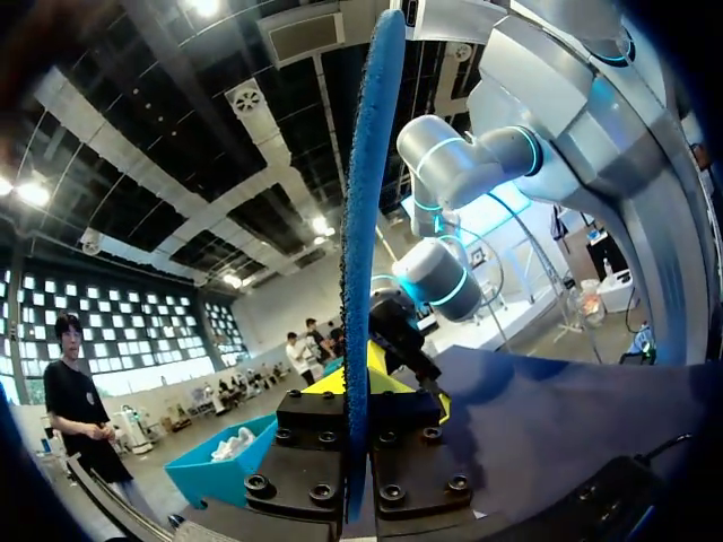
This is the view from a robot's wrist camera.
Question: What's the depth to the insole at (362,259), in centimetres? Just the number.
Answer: 6.0

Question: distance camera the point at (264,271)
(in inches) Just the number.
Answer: 305.5

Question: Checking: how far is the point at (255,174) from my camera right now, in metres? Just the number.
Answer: 4.775

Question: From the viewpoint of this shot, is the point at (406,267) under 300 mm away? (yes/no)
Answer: no

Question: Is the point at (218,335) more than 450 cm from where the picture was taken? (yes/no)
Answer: yes

